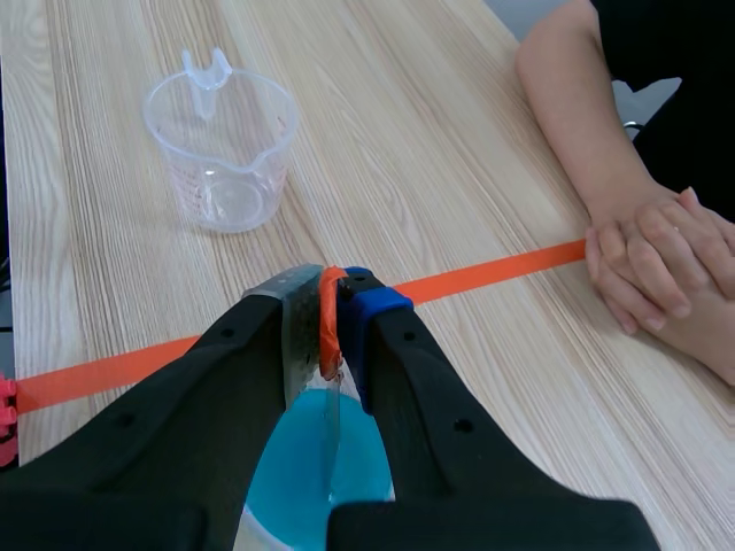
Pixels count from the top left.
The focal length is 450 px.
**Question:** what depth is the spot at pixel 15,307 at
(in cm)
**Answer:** 27.2 cm

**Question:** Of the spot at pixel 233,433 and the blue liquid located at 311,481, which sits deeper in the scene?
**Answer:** The blue liquid located at 311,481

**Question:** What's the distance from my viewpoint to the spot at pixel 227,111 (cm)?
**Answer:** 33.0 cm

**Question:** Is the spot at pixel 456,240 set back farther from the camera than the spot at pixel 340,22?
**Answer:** Nope

